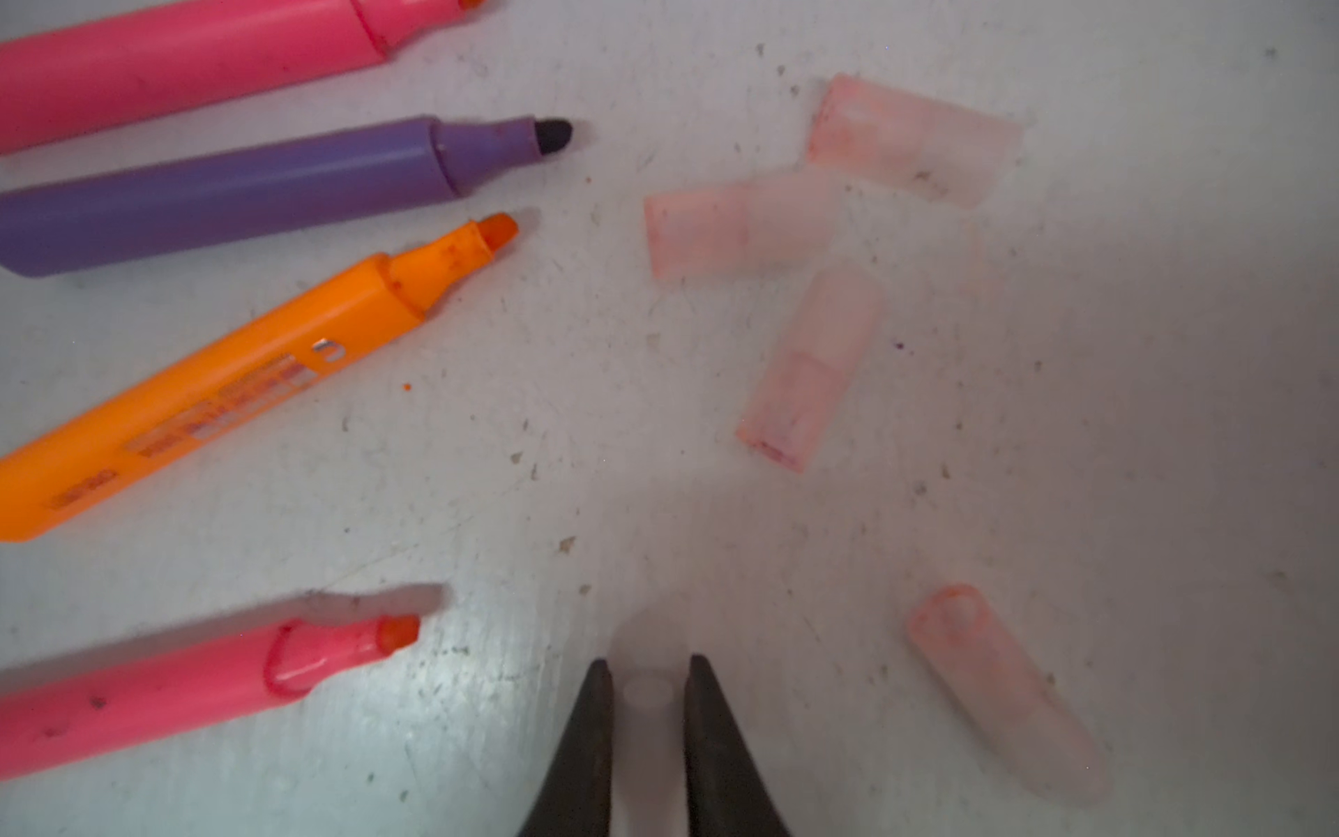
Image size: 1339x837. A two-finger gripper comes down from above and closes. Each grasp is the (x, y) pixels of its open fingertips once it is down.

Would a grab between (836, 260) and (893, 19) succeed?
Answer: Yes

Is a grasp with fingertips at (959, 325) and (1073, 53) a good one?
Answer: No

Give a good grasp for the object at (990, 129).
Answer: [[778, 105], [1039, 175]]

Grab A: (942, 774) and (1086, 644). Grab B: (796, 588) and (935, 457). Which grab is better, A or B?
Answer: A

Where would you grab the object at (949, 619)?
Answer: [[931, 764], [1077, 631]]

